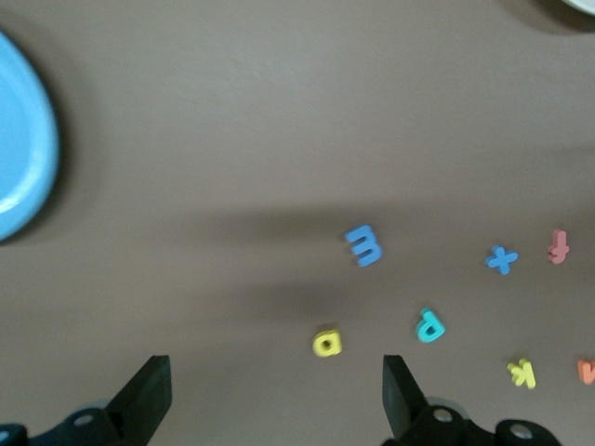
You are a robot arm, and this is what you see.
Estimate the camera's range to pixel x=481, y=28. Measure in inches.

12.0 inches

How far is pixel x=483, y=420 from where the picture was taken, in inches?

15.7 inches

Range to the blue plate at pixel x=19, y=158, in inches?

11.6 inches

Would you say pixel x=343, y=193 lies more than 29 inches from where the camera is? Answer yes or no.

No

